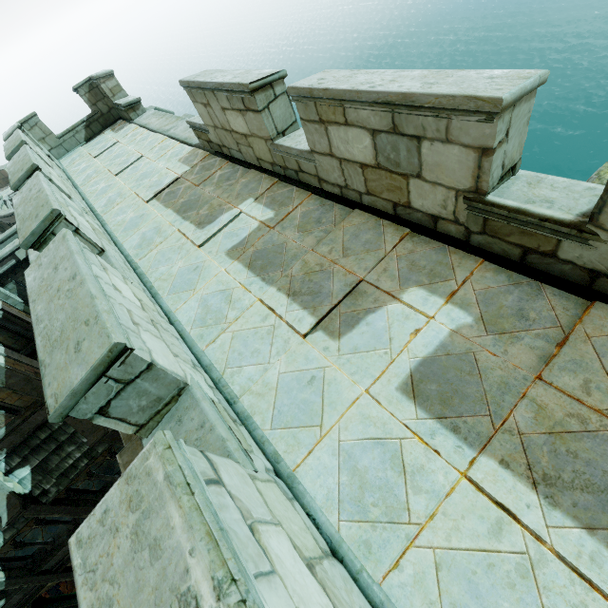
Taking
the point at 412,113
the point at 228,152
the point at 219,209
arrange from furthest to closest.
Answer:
the point at 228,152, the point at 219,209, the point at 412,113

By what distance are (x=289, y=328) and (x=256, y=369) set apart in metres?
0.55

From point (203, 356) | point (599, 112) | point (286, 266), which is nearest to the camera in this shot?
point (203, 356)

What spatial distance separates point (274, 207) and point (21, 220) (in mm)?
3488

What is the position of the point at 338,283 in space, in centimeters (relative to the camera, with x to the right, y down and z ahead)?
(39, -23, 338)

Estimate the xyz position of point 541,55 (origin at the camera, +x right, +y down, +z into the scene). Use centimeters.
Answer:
(4310, -4500, 5506)

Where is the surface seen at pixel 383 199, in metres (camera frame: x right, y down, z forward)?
(0.94, -1.24, 3.60)

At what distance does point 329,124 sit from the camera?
11.1 ft

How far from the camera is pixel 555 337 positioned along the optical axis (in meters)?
2.39

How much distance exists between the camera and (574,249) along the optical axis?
91.5 inches

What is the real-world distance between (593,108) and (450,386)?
64.6m

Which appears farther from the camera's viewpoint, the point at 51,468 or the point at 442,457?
the point at 51,468

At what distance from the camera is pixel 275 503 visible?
190 centimetres

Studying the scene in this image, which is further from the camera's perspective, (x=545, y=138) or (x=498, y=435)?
(x=545, y=138)

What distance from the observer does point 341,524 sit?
2141mm

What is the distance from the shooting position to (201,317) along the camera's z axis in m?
3.80

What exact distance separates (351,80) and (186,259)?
10.4 ft

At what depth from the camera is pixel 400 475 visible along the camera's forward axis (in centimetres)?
219

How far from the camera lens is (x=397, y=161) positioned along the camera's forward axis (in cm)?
302

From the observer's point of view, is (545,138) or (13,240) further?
(545,138)

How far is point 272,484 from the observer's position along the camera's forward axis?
2.12 meters

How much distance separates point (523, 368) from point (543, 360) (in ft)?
0.51

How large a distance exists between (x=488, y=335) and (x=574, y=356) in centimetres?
56
